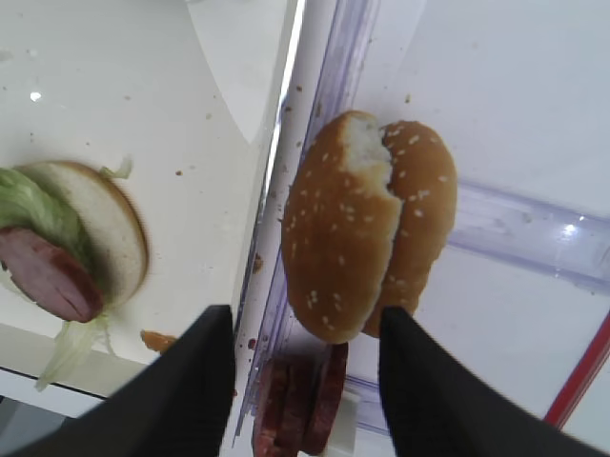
Q1. how much do i slide the jaws over and up or down so they're lined up on the meat patty at <329, 390>
A1. right by 1.1 cm; down by 8.4 cm

Q2. Ignoring left-right and up-down, how far ahead of the fingers along the approach axis is the bun at <341, 213>?
A2. about 3.0 cm

Q3. The bun at <341, 213> is to the right of the end effector, true?
A3. yes

Q4. How big is the gap between the gripper tips and the crumb at <257, 267>?
A4. about 13.7 cm

Q5. How far should I advance the hand so its fingertips are level with the meat patty at <329, 390>?
A5. about 7.5 cm

